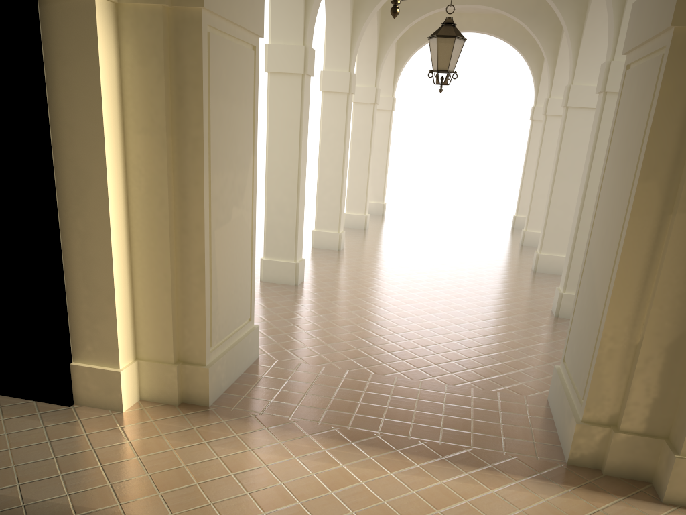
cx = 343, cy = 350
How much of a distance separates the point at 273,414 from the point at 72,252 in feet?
7.89

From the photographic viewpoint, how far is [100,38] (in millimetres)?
4670

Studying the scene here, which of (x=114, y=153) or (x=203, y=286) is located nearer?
(x=114, y=153)

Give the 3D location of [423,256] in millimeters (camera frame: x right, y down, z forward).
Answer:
(1978, -2337, 14492)

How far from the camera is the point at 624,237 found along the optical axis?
4730 mm

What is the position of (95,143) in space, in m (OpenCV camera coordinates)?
(-2.08, -1.75, 4.93)

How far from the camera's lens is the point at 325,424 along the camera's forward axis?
5784mm

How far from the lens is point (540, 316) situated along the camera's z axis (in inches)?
396

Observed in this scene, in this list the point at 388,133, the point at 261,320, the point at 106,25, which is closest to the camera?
the point at 106,25

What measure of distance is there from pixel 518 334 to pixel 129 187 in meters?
6.07

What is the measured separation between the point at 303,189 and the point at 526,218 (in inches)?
350

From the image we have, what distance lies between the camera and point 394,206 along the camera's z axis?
2468 cm

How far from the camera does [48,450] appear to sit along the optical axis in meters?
4.98

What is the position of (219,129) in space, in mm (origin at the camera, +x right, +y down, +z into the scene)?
(-1143, -2053, 5427)

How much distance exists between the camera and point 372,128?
17.0 meters

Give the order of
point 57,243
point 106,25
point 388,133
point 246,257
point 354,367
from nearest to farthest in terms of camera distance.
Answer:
1. point 106,25
2. point 57,243
3. point 246,257
4. point 354,367
5. point 388,133

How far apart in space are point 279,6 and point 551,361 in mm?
6967

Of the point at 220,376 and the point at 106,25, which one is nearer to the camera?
the point at 106,25

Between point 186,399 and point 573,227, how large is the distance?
23.5 ft

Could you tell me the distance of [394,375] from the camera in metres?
7.12

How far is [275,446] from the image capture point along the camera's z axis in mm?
5313

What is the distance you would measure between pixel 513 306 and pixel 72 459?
26.2 ft

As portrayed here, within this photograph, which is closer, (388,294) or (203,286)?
(203,286)
